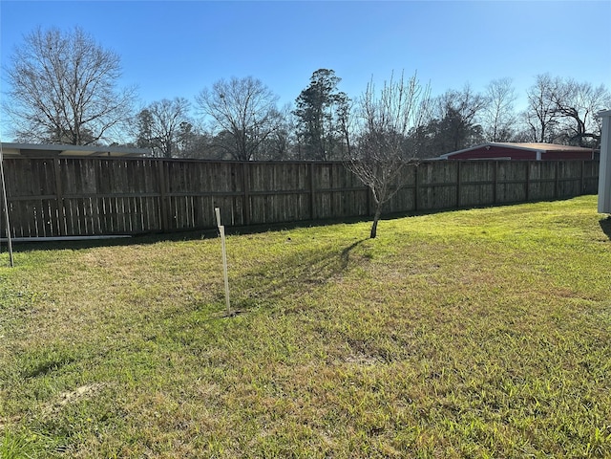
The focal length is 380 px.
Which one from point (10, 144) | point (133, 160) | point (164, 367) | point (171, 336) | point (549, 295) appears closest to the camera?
point (164, 367)

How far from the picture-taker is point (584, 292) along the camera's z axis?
12.9 feet

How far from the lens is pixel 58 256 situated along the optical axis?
6.01m

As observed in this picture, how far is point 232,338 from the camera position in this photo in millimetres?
3137

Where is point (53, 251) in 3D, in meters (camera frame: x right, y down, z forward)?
(-4.20, 0.36, 6.41)

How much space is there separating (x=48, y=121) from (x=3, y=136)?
296 centimetres

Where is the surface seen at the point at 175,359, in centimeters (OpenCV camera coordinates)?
(-95, 94, 279)

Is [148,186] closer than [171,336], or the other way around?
[171,336]

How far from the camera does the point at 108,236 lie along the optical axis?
7.76 metres

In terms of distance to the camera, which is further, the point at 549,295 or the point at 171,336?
the point at 549,295

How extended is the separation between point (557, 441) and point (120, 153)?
15243 millimetres

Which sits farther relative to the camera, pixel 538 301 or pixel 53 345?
pixel 538 301

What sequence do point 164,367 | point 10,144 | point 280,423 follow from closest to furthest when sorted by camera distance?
point 280,423, point 164,367, point 10,144

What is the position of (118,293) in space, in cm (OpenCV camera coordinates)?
(-214, 73, 441)

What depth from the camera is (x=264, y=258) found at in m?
5.86

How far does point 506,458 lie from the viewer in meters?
1.75

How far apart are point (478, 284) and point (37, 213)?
25.0 ft

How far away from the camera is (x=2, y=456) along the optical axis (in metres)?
1.78

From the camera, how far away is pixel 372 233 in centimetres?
716

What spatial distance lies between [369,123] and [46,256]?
637 cm

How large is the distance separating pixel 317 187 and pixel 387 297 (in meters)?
6.29

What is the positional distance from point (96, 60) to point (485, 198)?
92.1ft

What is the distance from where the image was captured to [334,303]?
3869 mm
